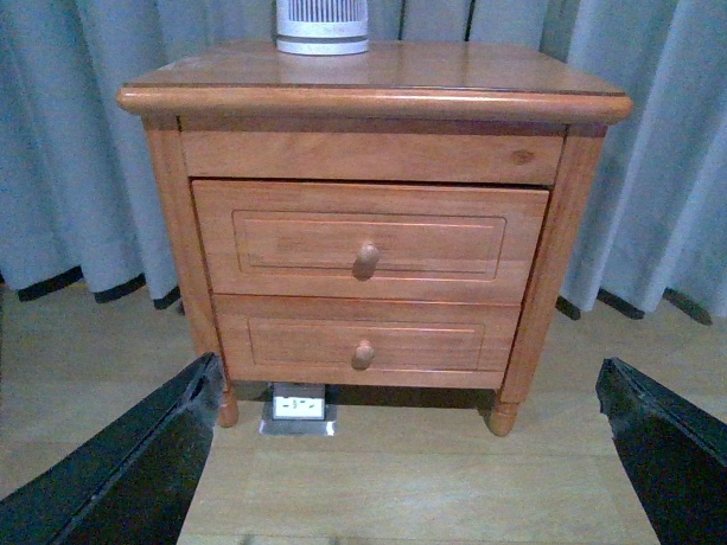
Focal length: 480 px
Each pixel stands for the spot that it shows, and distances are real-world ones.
The distance separating the point at [516, 326] and the point at [572, 130] is roughly 0.24 m.
The range from the camera to the point at [516, 326] is 0.58 m.
The vector from the point at [282, 476] to the point at [724, 328] has a length of 0.91 m.
How much farther the point at [17, 61] is than the point at [288, 337] from the camera: 0.12 m.
The segment joining the point at [318, 37] and the point at [288, 337] has a length of 0.39 m.
The camera sees the point at [724, 328] at a depth of 0.95 m.
